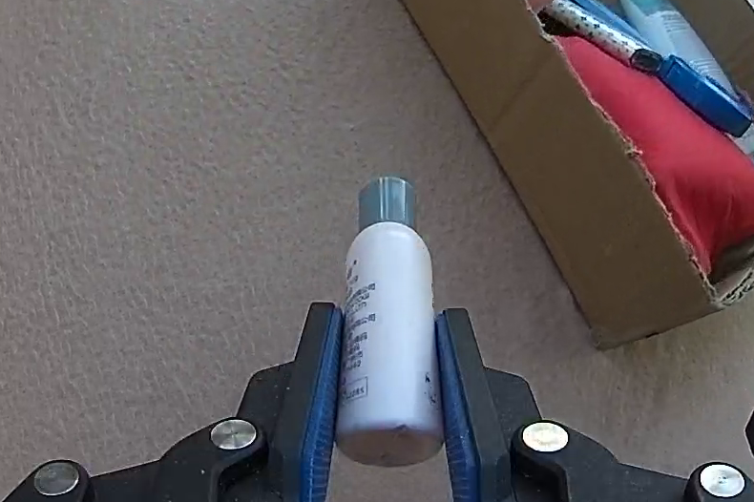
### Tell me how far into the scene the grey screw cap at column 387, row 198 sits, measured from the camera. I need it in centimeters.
14.2 centimeters.

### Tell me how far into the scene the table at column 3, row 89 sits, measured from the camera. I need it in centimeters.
18.5 centimeters.

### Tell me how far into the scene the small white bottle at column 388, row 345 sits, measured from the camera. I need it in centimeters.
10.4 centimeters.

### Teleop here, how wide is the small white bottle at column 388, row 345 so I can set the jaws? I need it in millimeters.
18 millimeters.

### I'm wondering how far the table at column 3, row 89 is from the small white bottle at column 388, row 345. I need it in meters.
0.176 meters.

